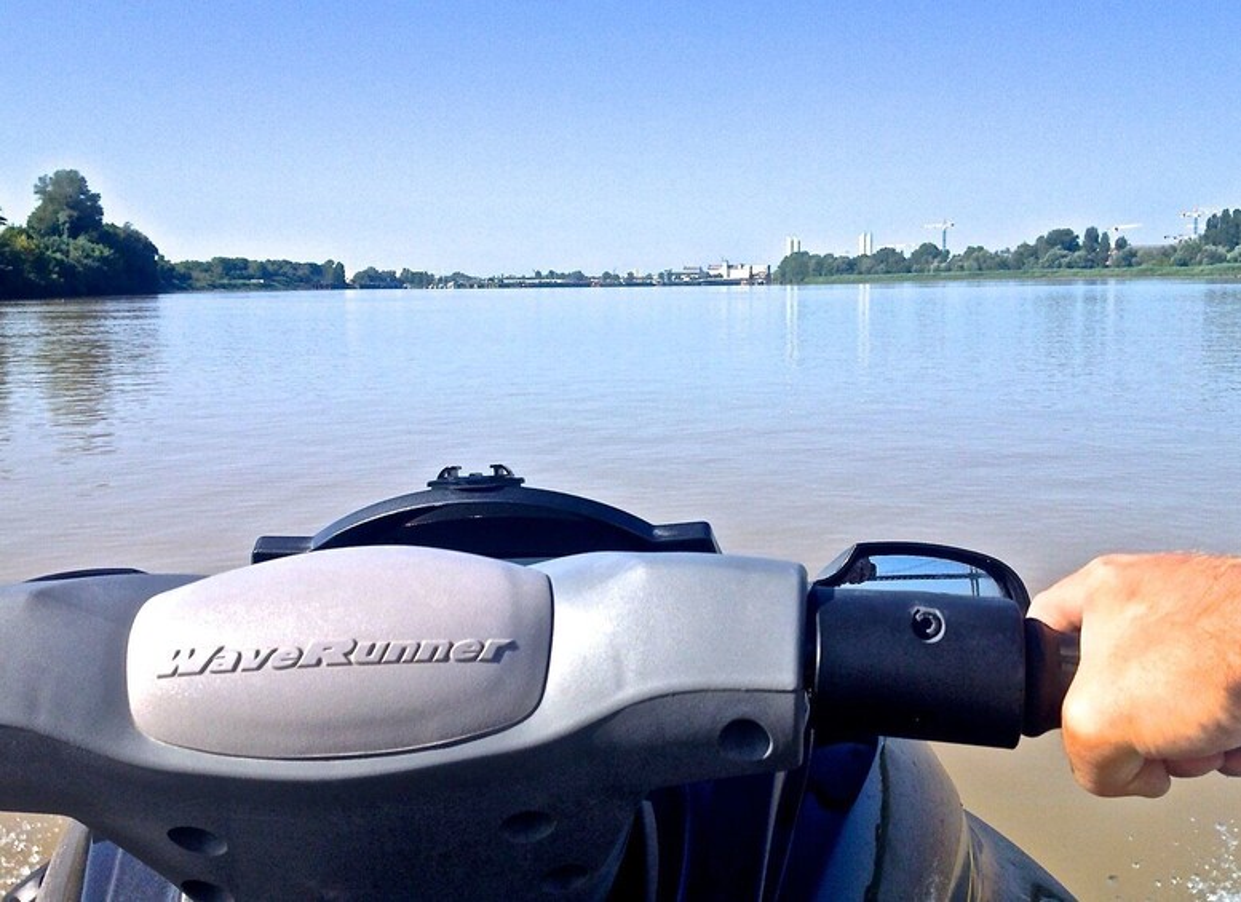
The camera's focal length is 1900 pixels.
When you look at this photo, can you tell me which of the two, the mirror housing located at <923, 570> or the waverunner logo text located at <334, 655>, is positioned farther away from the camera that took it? The mirror housing.
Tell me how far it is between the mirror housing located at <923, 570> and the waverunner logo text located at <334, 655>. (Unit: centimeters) 48.1 centimeters.
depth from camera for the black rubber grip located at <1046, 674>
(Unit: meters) 0.827 meters.
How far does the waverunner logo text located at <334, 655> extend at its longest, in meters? 0.146 meters.
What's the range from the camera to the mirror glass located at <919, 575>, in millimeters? 1137 millimeters.
